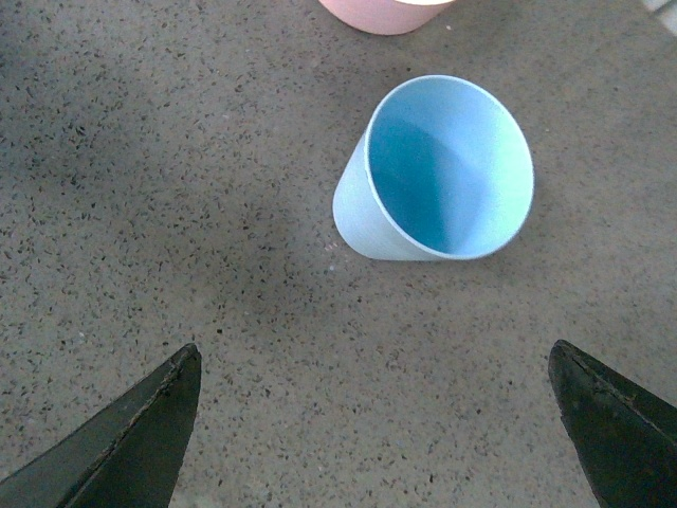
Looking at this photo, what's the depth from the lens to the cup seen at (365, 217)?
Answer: The camera is 177 mm from the cup seen at (365, 217).
